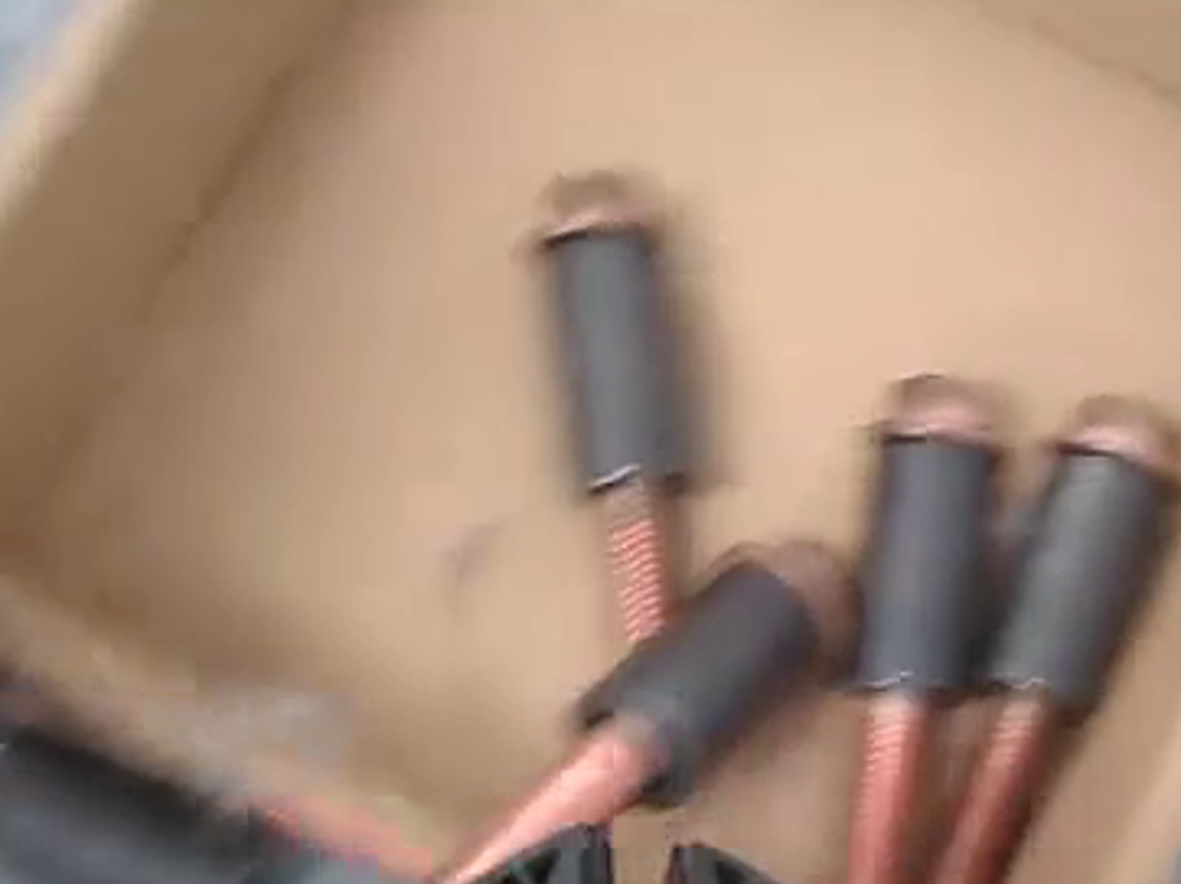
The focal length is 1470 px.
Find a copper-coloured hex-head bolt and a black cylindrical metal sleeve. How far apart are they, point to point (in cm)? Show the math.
Copper-coloured hex-head bolt: at (1097, 533), depth ≈ 20.7 cm
Black cylindrical metal sleeve: at (924, 565), depth ≈ 20.3 cm
Difference across the image ≈ 2.5 cm
Depth difference = 20.7 - 20.3 = 0.4 cm
Straight-line distance = sqrt(difference across the image^2 + depth difference^2) = sqrt(2.5^2 + 0.4^2) = 2.5 cm
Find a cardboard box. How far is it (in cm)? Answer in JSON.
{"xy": [1032, 125], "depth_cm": 23.2}
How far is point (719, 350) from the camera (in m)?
0.221
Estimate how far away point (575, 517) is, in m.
0.215
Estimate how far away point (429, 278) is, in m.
0.220
